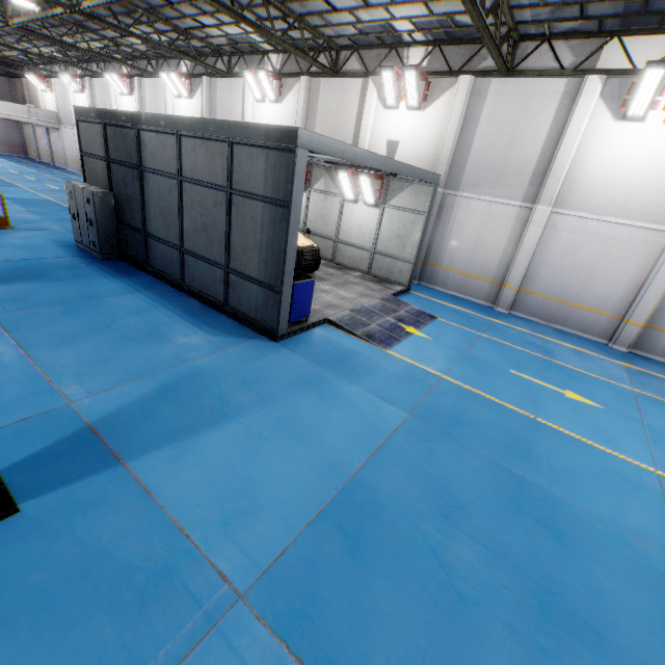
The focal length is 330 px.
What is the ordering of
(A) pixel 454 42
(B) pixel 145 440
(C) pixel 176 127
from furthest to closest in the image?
1. (A) pixel 454 42
2. (C) pixel 176 127
3. (B) pixel 145 440

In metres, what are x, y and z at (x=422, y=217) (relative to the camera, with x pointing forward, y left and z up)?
(12.88, -3.48, 4.45)

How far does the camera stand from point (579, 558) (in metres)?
4.20

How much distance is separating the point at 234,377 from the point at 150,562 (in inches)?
135

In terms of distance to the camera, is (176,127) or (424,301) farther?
(424,301)

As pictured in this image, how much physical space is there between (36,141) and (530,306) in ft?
173

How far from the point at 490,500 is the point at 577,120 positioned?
1254 cm

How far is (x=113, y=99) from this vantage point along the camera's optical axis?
86.4 ft

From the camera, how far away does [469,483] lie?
5020 millimetres

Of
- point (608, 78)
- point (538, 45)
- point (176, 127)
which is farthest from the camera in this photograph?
point (538, 45)

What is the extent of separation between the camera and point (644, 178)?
10469 millimetres

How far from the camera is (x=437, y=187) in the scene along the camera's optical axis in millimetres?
12484

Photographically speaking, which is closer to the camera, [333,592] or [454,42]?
[333,592]

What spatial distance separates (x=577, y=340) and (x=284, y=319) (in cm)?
1075

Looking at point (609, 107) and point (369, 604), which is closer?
point (369, 604)

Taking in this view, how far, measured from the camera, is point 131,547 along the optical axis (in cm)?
347

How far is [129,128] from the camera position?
375 inches

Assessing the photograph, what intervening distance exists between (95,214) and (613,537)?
1466cm

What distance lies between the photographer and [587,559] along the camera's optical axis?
13.8ft

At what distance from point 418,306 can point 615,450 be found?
7303mm

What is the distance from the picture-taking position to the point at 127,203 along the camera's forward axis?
10.6 meters

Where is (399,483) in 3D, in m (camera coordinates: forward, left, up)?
(4.80, -0.97, -2.18)

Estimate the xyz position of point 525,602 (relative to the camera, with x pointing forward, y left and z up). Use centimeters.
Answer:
(362, -210, -294)
